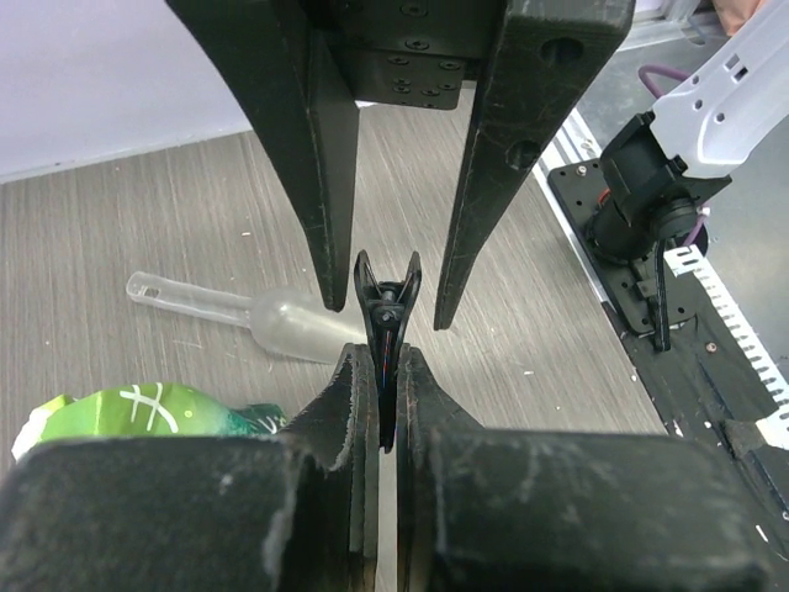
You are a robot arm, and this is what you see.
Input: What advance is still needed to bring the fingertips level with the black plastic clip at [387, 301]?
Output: 0.024 m
